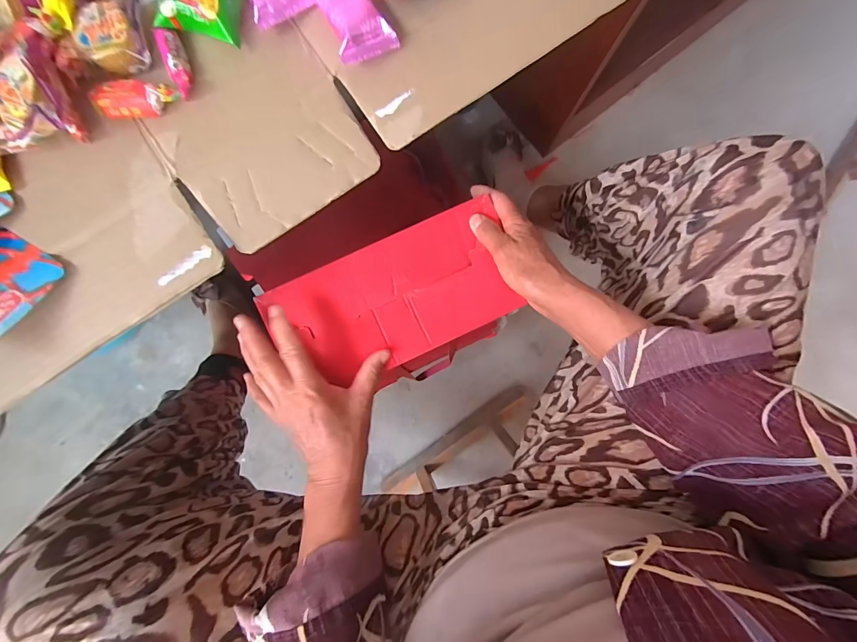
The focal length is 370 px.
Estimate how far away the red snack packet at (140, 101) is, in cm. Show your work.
Opposite edges: (89, 96), (178, 98)
Real size ~ 6.5 cm
Size in the image = sqrt((178 - 89)**2 + (98 - 96)**2) = 89 px
Distance = focal length * real size / size in the image = 370 * 6.5 / 89 = 27.0 cm
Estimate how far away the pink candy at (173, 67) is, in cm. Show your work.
Opposite edges: (160, 27), (188, 99)
Real size ~ 5.6 cm
Size in the image = sqrt((188 - 160)**2 + (99 - 27)**2) = 77 px
Distance = focal length * real size / size in the image = 370 * 5.6 / 77 = 26.9 cm
